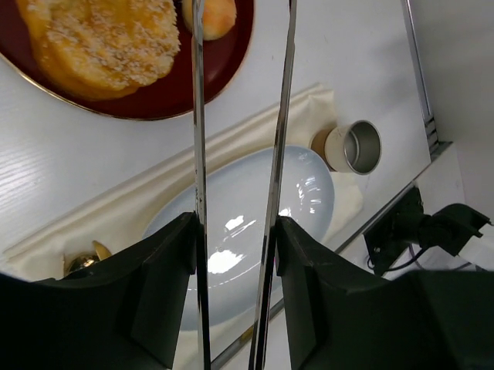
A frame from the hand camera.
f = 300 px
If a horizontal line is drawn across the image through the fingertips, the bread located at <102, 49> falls above it.
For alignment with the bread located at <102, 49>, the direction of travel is left.
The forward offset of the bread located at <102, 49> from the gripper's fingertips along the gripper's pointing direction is 151 mm.
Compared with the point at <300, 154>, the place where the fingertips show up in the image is lower.
